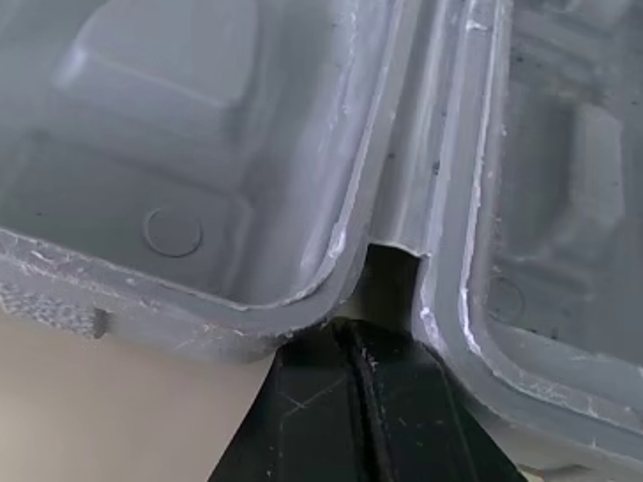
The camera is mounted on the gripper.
**Question:** In this picture, how far from the camera is the surface at (211, 357)? In centimetres, please. Just the number.
**Answer:** 8.1

**Question:** What's the camera's distance to the surface at (170, 309)? In centimetres, please. Just the number.
**Answer:** 7.2

**Question:** Relative to the camera, is the surface at (343, 459) nearer than the surface at (271, 258)?
**Answer:** yes

**Question:** Distance of the hinge notch at pixel (382, 281) from camera < 20 centimeters?
**Answer:** yes

**Question:** How far away does the surface at (138, 235) sit from the point where this was shot? In centimetres, please. Just the number.
**Answer:** 9.3

**Question:** Along the viewing direction, how far away is the surface at (212, 200)? In centimetres, please. Just the number.
**Answer:** 10.0

